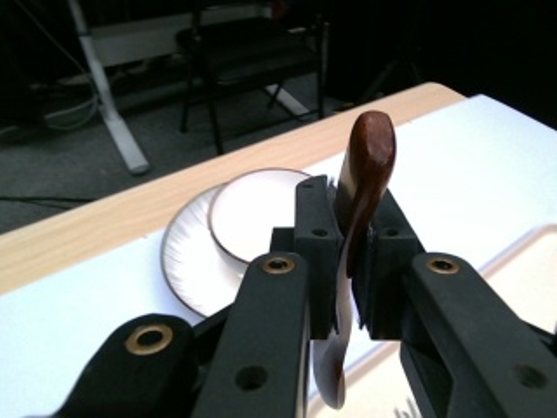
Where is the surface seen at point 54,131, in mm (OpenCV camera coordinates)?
(-913, -319, 1634)

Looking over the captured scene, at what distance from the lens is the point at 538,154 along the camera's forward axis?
50.7 cm

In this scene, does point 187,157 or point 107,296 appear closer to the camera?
point 107,296

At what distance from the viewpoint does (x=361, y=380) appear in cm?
29.5

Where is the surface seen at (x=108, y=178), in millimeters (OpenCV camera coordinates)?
(-614, -111, 1437)

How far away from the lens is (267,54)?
1201 mm

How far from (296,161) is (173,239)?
0.735ft

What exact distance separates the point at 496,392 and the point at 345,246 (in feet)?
0.163

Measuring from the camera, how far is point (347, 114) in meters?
0.611

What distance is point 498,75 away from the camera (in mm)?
1189

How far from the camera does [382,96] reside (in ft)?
5.131

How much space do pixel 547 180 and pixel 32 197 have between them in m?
1.494

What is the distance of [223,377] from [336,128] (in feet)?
1.841

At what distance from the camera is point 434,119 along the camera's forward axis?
55.8cm

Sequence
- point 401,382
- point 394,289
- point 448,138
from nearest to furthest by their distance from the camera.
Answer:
1. point 394,289
2. point 401,382
3. point 448,138

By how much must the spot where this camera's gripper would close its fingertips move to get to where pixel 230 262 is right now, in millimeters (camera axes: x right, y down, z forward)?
(-57, 40, 193)

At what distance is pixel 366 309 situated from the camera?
88 mm

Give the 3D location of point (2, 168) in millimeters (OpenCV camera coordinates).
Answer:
(-1005, -150, 1474)

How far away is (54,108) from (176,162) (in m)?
0.700

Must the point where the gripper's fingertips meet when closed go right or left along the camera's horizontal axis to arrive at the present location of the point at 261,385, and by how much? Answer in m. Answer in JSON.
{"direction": "left", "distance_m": 0.022}

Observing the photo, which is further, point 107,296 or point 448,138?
point 448,138

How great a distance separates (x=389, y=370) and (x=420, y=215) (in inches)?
7.44

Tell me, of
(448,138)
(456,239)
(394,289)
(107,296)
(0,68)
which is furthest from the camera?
(0,68)

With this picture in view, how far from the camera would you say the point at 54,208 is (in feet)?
4.383

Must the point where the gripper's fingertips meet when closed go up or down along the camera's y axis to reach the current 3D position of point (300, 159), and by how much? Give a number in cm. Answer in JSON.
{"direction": "up", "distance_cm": 7.1}

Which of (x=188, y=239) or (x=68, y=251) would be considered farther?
(x=68, y=251)

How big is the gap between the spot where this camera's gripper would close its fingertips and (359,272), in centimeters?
2.3
